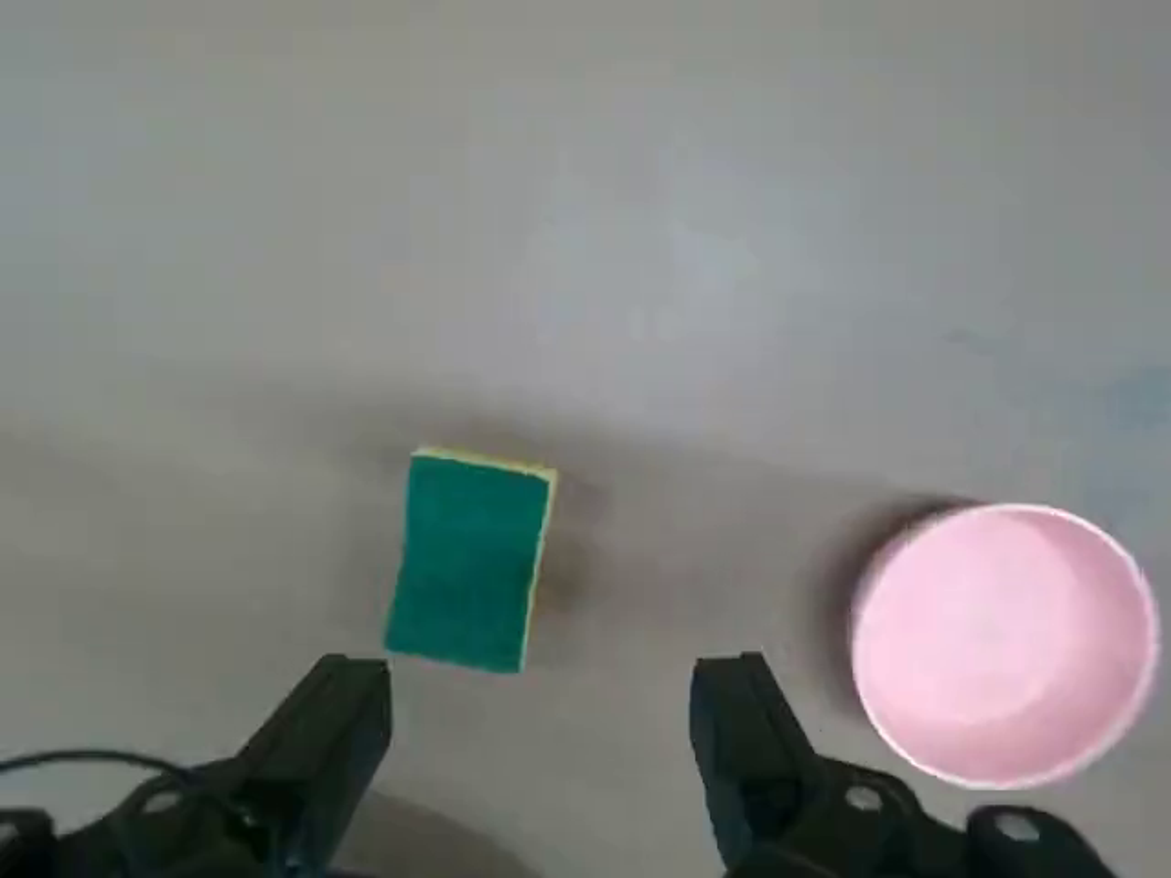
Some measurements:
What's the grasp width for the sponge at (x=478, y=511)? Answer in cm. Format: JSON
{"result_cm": 6.5}
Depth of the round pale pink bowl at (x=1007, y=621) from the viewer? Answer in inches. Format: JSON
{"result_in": 13.9}
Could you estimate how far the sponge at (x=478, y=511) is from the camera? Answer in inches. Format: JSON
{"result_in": 13.4}
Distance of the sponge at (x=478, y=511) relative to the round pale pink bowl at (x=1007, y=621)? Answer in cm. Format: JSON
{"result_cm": 27.1}
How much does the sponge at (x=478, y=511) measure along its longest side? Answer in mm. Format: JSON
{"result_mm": 103}
